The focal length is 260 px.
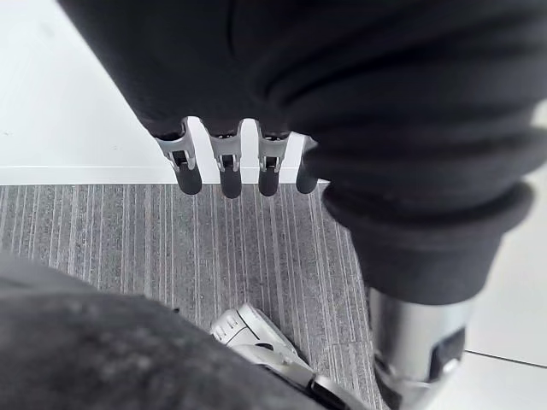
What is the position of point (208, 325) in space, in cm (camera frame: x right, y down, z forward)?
(-16.3, 25.5, 57.7)

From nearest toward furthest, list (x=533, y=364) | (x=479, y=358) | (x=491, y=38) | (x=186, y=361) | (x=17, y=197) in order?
(x=491, y=38) < (x=186, y=361) < (x=533, y=364) < (x=479, y=358) < (x=17, y=197)

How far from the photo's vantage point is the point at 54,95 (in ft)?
1.138

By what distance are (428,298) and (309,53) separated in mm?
59

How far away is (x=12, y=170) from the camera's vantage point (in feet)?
1.693

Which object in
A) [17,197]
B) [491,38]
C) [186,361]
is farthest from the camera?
[17,197]

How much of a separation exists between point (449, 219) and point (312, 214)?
645 millimetres

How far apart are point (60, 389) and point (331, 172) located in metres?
0.073

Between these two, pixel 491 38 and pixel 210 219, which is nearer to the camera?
pixel 491 38

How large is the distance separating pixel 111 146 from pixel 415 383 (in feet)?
1.821

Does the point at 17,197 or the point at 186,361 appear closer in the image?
the point at 186,361

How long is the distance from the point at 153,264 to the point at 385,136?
63.7 centimetres

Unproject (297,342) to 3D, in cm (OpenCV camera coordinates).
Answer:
(3.9, 30.7, 60.9)

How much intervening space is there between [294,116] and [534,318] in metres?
0.481

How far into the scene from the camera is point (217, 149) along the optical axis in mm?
166

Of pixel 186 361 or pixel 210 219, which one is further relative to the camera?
pixel 210 219

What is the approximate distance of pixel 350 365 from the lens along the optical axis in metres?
0.622

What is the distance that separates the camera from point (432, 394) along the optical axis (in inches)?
2.98

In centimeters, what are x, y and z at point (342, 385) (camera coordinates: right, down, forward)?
(14.4, 41.0, 60.9)

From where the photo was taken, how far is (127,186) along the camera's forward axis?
0.613 meters

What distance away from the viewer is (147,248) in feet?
1.946

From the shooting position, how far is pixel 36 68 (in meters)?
0.304

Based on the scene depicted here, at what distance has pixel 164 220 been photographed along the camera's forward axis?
2.000 ft
